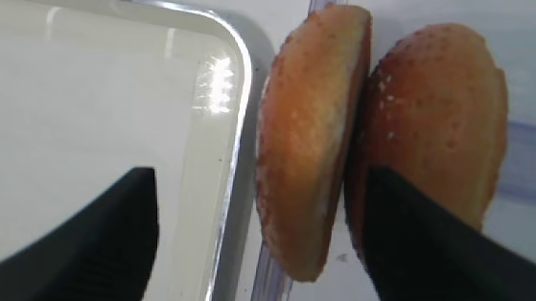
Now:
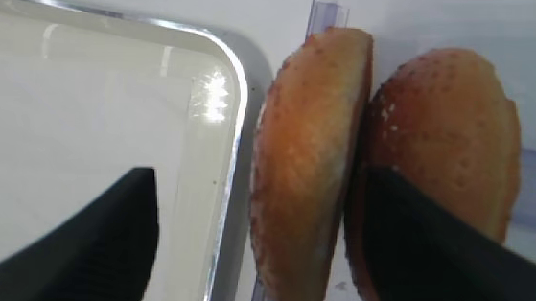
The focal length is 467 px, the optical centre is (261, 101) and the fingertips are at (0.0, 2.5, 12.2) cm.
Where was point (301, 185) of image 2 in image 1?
[303, 146]
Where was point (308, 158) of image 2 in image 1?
[309, 121]
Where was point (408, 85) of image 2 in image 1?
[404, 58]
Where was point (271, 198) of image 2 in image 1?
[275, 161]
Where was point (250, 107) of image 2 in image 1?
[254, 87]
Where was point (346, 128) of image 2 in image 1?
[345, 94]
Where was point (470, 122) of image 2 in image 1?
[461, 87]
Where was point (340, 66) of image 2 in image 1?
[340, 37]
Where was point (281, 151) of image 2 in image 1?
[284, 116]
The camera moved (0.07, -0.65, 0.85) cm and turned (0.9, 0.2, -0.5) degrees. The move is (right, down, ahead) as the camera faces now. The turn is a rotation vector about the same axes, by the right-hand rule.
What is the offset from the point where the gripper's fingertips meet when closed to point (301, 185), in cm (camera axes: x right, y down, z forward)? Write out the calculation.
Same point in image 1: (303, 146)
Lens distortion: small
Corrected for the turn = (303, 146) rotated by (-0.9, -0.2, 0.5) degrees = (301, 154)
Shift in y = 154 − 185 = -31 px
Pixels from centre = 154 − 101 = 53 px
Depth = (focal length × move down − pixels from centre × move ahead) ÷ shift = (467 × (-0.65) − 53 × 0.85) ÷ (-31) = (-303.55 − 45.05) ÷ (-31) = -348.6 ÷ (-31) = 11.2 cm
Right of the camera = (x − centre x) × depth ÷ focal length = (301 − 261) × 11.2 ÷ 467 = 1.0 cm
Down from the camera = (y − centre y) × depth ÷ focal length = (185 − 101) × 11.2 ÷ 467 = 2.0 cm
From the fingertips = (right, down, depth) − fingertips = (1.0, 2.0, 11.2) − (0.0, 2.5, 12.2) = (1.0, -0.5, -1.0) cm
Is that point where the fingertips would close? yes
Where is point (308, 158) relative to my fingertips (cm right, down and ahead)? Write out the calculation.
Same point in image 1: (309, 121)
Lens distortion: small
Corrected for the turn = (309, 121) rotated by (-0.9, -0.2, 0.5) degrees = (307, 129)
Shift in y = 129 − 158 = -29 px
Pixels from centre = 129 − 101 = 28 px
Depth = (focal length × move down − pixels from centre × move ahead) ÷ shift = (467 × (-0.65) − 28 × 0.85) ÷ (-29) = (-303.55 − 23.8) ÷ (-29) = -327.35 ÷ (-29) = 11.3 cm
Right of the camera = (x − centre x) × depth ÷ focal length = (308 − 261) × 11.3 ÷ 467 = 1.1 cm
Down from the camera = (y − centre y) × depth ÷ focal length = (158 − 101) × 11.3 ÷ 467 = 1.4 cm
From the fingertips = (right, down, depth) − fingertips = (1.1, 1.4, 11.3) − (0.0, 2.5, 12.2) = (1.1, -1.1, -0.9) cm
Is that point where the fingertips would close? maybe
